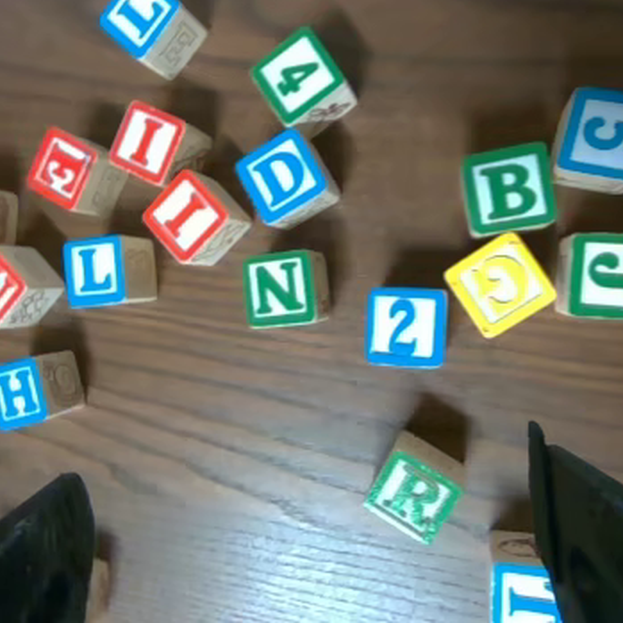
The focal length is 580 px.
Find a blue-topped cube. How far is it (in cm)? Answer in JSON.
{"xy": [404, 309], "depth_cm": 22.4}
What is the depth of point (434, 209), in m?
0.250
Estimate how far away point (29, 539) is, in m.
0.075
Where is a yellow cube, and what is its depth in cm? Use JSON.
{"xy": [500, 284], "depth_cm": 21.5}
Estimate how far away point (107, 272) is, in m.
0.259
